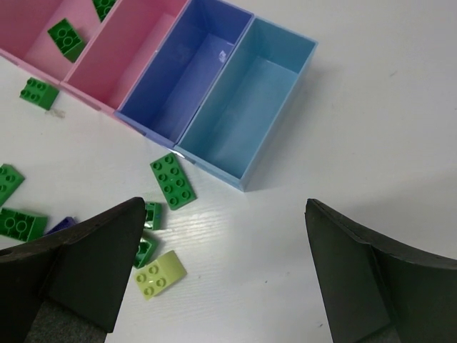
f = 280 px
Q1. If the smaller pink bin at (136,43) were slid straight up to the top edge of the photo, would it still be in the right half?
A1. no

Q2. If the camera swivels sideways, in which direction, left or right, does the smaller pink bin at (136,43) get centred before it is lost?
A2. left

